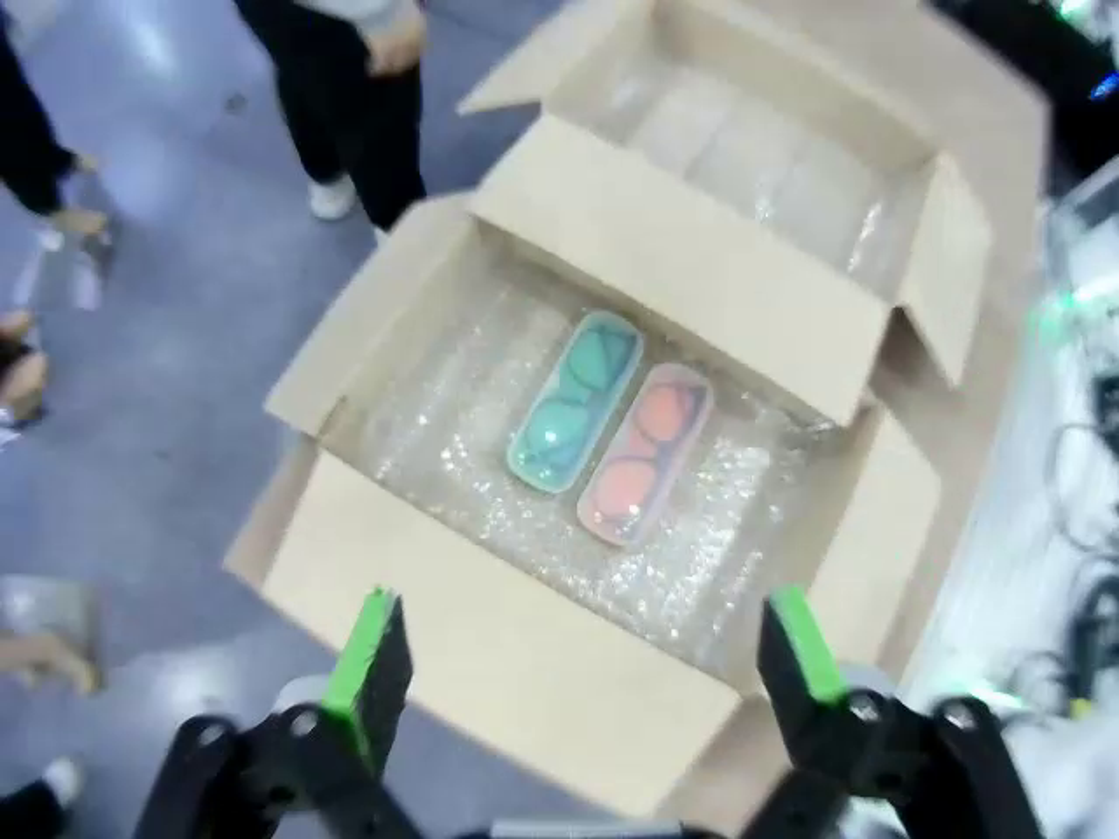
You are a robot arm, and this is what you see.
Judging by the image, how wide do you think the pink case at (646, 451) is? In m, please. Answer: About 0.064 meters.
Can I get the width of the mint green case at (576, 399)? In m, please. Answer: Probably around 0.062 meters.
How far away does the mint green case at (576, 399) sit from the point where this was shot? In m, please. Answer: Depth: 0.534 meters.
